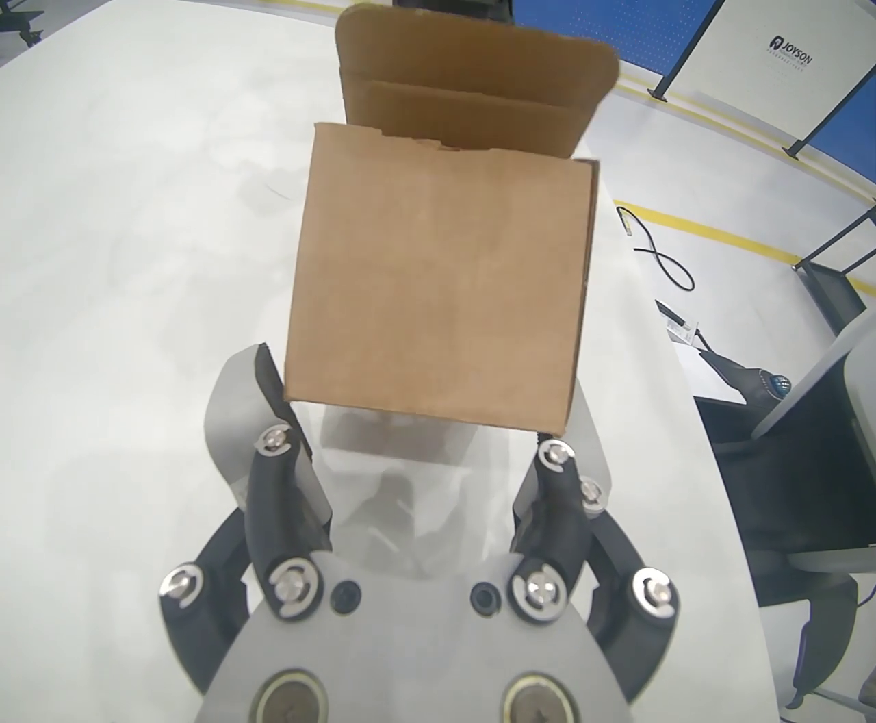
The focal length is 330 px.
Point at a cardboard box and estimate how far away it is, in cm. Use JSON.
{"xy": [448, 222], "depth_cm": 9.2}
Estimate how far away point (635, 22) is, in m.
2.01
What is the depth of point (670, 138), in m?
2.01
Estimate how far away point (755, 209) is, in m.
1.78
